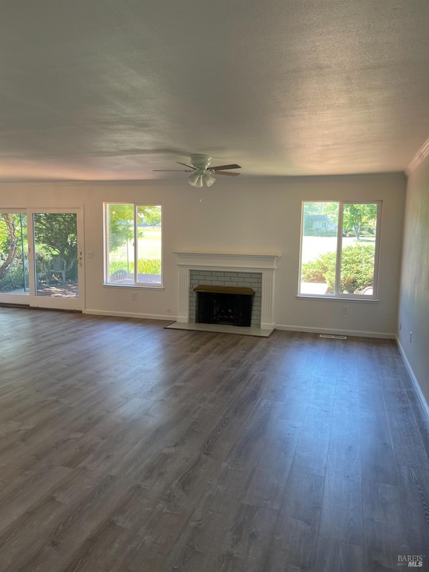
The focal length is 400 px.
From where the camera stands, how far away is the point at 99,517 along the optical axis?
6.86 feet

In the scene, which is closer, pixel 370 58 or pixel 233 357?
pixel 370 58

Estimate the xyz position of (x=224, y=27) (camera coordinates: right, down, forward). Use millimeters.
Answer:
(46, -1152, 1786)

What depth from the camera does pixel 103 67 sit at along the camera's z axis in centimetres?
224

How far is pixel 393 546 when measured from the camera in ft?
6.31

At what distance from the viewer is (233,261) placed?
662 centimetres

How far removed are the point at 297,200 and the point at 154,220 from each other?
8.28ft

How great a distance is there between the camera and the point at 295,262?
643 cm

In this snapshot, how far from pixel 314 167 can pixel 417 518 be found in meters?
4.28

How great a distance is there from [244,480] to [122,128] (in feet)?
9.73

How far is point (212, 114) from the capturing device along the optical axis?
3.06 m

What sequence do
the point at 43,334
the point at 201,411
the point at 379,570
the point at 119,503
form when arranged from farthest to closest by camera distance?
the point at 43,334 → the point at 201,411 → the point at 119,503 → the point at 379,570

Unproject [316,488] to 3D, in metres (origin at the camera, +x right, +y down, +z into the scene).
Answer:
(0.61, 1.20, 2.38)

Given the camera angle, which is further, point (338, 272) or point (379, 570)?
point (338, 272)

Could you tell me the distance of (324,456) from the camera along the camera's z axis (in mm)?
2723

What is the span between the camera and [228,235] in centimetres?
672

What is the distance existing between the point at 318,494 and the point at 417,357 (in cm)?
231

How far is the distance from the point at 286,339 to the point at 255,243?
5.49 ft

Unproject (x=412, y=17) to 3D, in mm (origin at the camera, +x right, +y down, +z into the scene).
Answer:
(825, -1120, 1667)

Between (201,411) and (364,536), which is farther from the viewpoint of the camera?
(201,411)

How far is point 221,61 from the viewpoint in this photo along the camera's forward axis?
83.9 inches

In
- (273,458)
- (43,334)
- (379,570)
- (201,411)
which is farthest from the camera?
(43,334)

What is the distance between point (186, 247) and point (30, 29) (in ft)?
16.9
